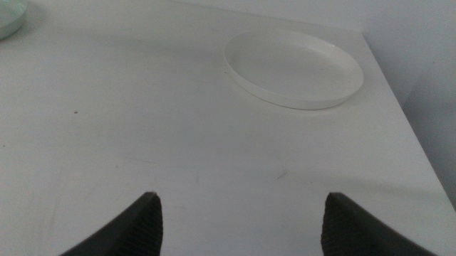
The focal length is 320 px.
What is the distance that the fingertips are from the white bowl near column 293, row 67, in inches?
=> 14.1 inches
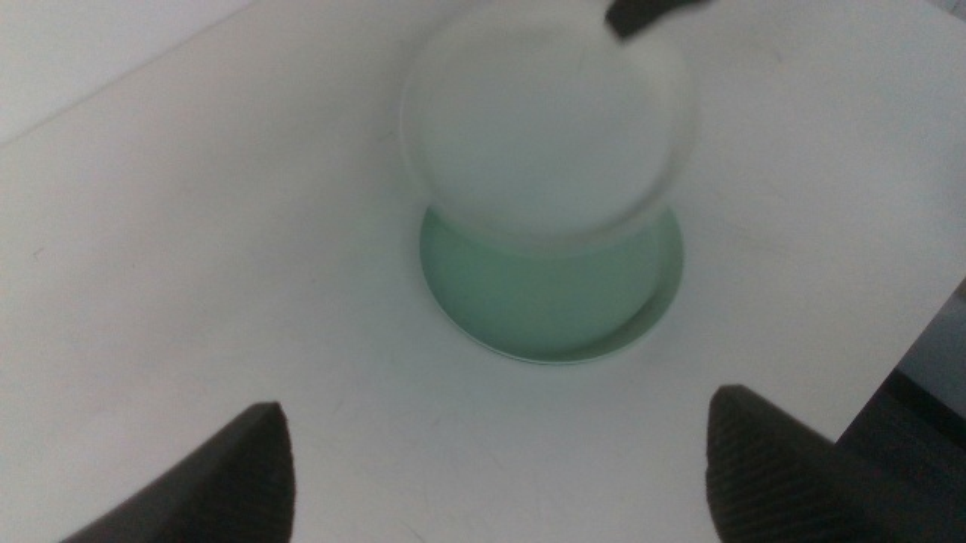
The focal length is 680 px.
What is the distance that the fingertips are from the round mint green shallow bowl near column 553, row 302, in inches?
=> 14.1 inches
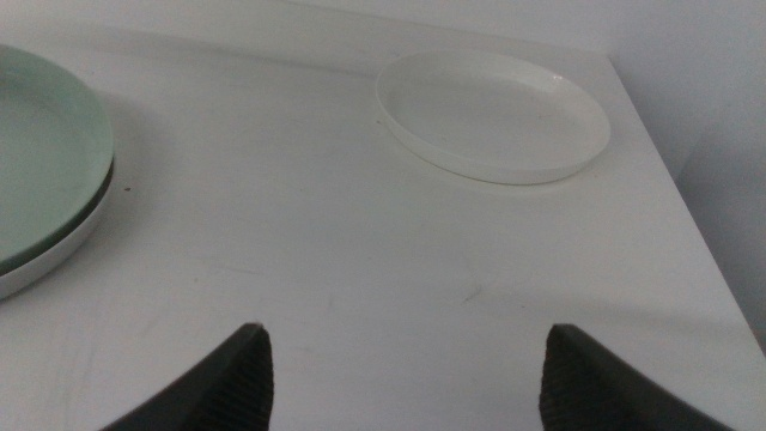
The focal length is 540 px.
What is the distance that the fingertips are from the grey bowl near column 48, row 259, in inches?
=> 8.5 inches
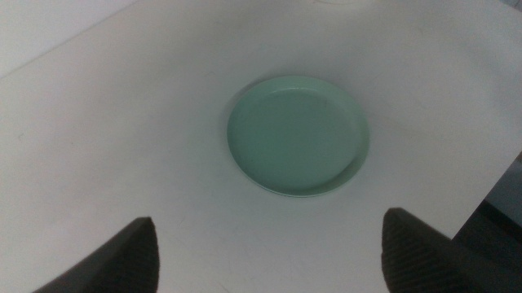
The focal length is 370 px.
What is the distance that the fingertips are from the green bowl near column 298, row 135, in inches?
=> 15.2 inches
